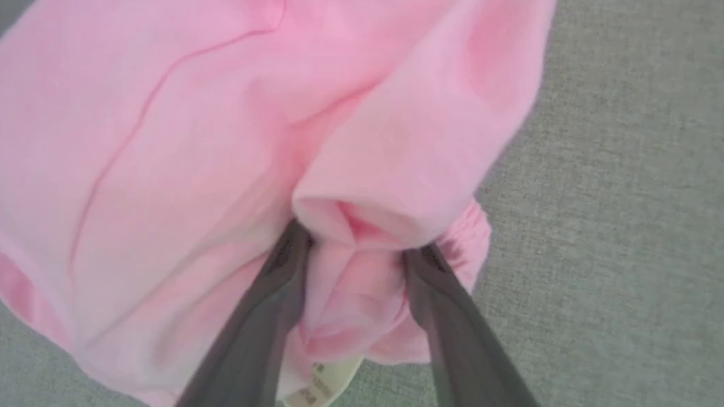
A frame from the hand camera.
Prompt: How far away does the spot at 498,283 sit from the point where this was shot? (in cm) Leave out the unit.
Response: 11.6

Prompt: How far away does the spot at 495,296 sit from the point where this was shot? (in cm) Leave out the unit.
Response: 11.6

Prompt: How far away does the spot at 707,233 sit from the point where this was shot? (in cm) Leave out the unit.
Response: 11.0

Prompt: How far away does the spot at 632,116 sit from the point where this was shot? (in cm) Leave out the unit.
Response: 11.9

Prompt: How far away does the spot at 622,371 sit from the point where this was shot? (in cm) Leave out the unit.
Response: 10.8

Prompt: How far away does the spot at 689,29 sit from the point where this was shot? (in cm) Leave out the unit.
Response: 12.2

